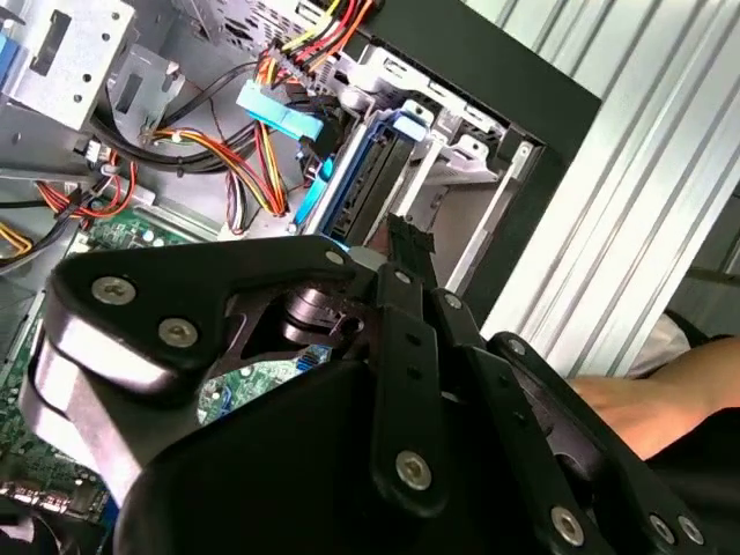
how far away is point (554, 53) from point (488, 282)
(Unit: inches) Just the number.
11.1
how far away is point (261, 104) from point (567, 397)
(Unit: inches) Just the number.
6.0
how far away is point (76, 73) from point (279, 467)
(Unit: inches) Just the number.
8.6
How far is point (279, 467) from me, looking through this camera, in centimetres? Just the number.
6.3
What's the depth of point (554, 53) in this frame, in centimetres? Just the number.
40.9
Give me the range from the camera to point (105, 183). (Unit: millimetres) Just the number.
333
